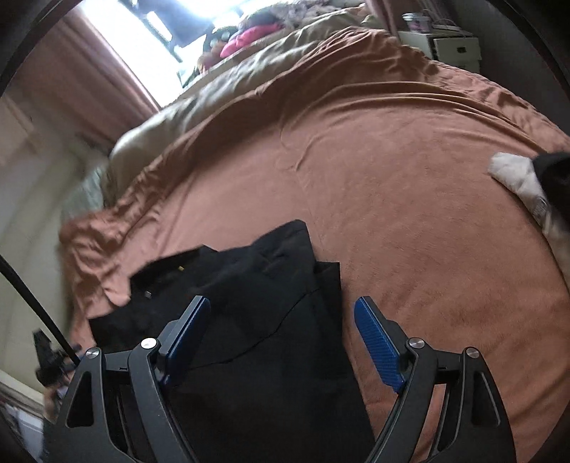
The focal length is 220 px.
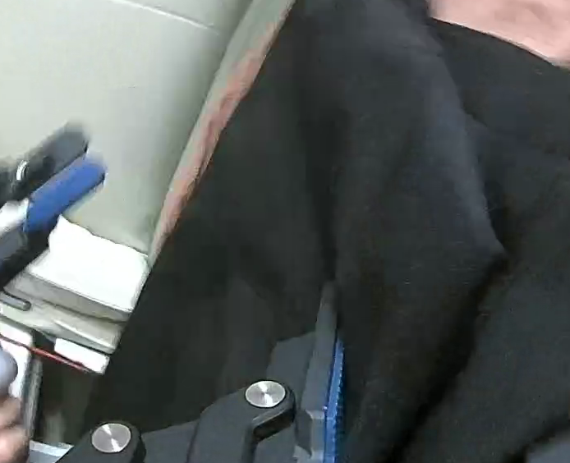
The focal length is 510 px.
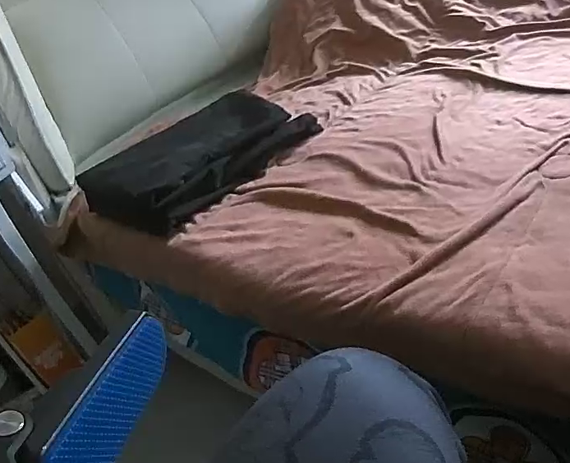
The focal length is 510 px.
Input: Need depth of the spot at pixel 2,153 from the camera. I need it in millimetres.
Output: 785
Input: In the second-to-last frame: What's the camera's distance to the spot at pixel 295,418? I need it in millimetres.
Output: 89
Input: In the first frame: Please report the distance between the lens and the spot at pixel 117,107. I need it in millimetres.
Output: 968
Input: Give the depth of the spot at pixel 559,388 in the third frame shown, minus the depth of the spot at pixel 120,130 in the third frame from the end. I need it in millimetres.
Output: -795
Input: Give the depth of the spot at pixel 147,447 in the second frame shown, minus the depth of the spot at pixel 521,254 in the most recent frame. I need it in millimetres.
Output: -301
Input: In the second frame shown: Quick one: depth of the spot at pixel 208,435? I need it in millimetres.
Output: 82
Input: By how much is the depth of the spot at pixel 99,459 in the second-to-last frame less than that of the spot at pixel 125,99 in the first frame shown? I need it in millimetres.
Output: 876
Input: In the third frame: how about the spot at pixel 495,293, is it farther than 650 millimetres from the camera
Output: no
